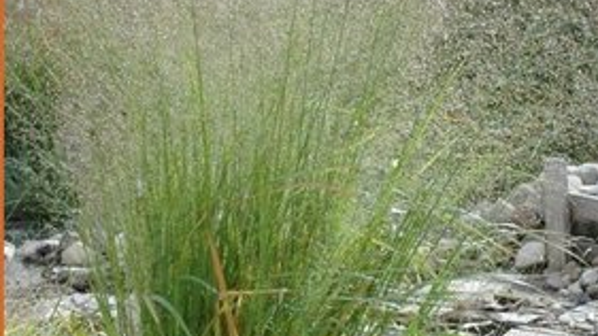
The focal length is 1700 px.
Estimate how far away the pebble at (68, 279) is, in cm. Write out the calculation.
Edges: (50, 277), (92, 280)
True size ≈ 14.0 cm
Apparent size = √((92 - 50)² + (280 - 277)²) = 42 px
Distance = focal length × true size / apparent size = 1700 × 14.0 / 42 = 566.7 cm
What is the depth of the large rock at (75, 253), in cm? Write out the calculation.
Edges: (60, 254), (90, 254)
True size ≈ 10.1 cm
Apparent size = 90 - 60 = 30 px
Distance = focal length × true size / apparent size = 1700 × 10.1 / 30 = 572.3 cm
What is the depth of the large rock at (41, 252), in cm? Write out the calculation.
Edges: (19, 254), (60, 248)
True size ≈ 14.8 cm
Apparent size = √((60 - 19)² + (254 - 248)²) = 41 px
Distance = focal length × true size / apparent size = 1700 × 14.8 / 41 = 613.7 cm
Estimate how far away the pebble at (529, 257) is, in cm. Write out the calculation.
Edges: (529, 240), (529, 271)
True size ≈ 11.5 cm
Apparent size = 271 - 240 = 31 px
Distance = focal length × true size / apparent size = 1700 × 11.5 / 31 = 630.6 cm
